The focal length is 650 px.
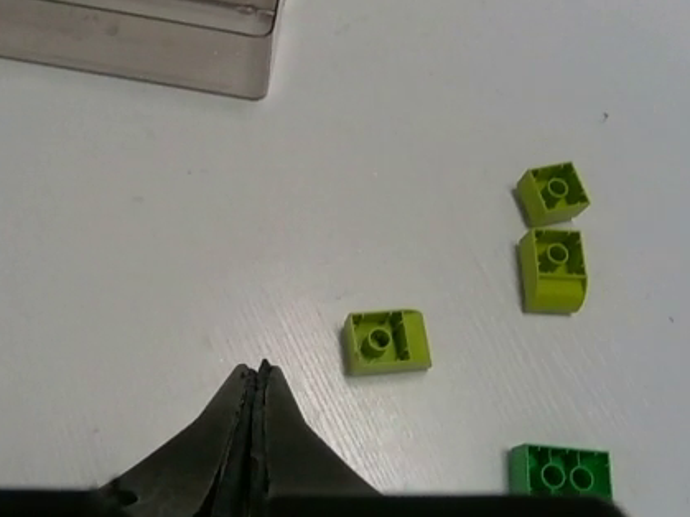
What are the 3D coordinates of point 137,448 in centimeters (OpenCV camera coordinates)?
(-11.3, 10.3, 33.5)

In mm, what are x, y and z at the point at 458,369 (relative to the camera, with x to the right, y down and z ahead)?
(67, 66, 385)

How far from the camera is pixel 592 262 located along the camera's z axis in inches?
16.95

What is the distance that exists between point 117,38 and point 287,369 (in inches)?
9.18

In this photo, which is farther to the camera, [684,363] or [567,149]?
[567,149]

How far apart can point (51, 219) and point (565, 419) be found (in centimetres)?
33.0

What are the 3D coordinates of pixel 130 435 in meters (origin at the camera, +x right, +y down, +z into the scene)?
(-0.117, 0.097, 0.337)

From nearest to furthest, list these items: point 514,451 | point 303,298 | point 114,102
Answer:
point 514,451, point 303,298, point 114,102

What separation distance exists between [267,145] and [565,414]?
0.249m

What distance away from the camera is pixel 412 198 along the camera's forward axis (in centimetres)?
42.9

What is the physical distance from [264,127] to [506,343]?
208 mm

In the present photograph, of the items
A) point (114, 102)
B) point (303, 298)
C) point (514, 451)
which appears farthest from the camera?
point (114, 102)

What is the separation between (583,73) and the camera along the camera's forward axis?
0.496 metres

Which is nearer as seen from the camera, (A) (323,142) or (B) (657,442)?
(B) (657,442)

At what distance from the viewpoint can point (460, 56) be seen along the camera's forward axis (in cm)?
48.5

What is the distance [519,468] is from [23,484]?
10.51 inches

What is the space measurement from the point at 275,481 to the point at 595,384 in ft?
1.170

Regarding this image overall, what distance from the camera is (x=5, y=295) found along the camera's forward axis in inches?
14.09

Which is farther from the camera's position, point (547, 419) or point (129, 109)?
point (129, 109)

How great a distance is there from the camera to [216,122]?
1.410 ft

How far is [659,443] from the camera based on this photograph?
0.387 metres

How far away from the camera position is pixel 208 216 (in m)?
0.400

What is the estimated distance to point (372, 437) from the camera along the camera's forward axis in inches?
14.17
